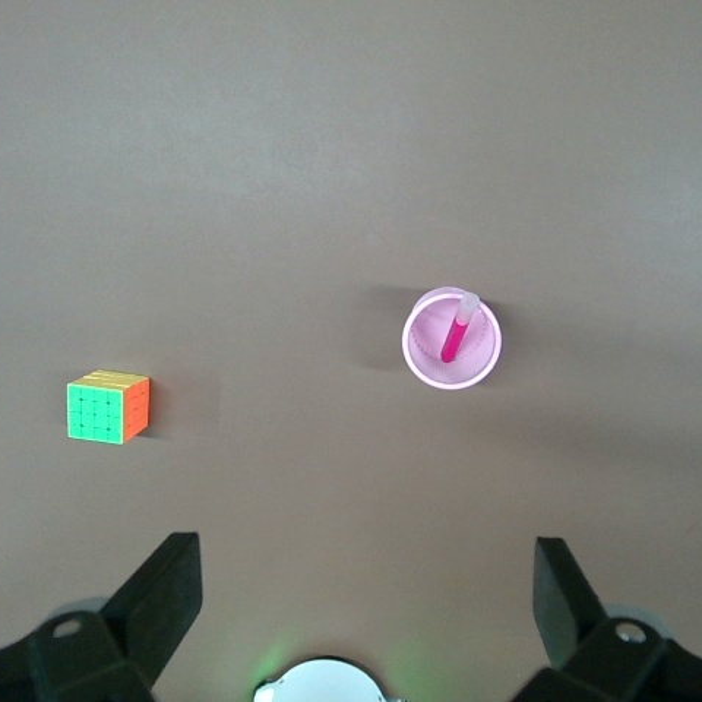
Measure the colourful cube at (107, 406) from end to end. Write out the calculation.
True span ≈ 7.7 cm
Edge pixels: (106, 441), (109, 371)
Span in pixels = √((109 − 106)² + (441 − 371)²) = 70 px
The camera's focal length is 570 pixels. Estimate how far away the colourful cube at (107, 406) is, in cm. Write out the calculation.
Depth = focal length × true span / span in pixels = 570 × 7.7 / 70 = 62.7 cm
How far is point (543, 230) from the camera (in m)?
0.583
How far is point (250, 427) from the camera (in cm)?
64.3
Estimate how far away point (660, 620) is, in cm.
67.0
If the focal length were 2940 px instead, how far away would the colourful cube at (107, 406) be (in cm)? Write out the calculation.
Depth = focal length × true span / span in pixels = 2940 × 7.7 / 70 = 323.4 cm
